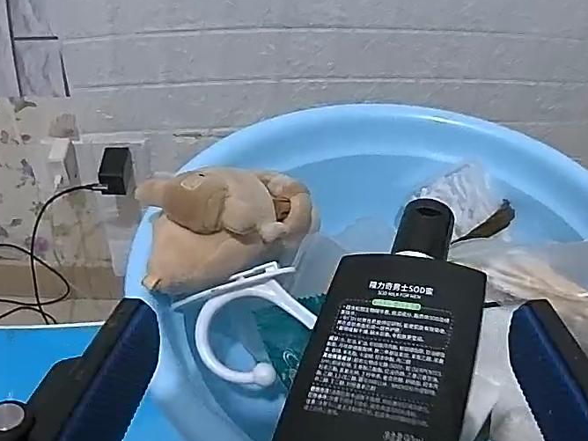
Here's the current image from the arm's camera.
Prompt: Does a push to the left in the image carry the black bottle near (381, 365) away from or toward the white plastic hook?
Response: Toward.

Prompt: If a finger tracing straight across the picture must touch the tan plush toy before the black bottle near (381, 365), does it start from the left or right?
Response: Left.

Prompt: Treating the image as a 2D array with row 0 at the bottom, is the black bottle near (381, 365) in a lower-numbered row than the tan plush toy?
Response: Yes.

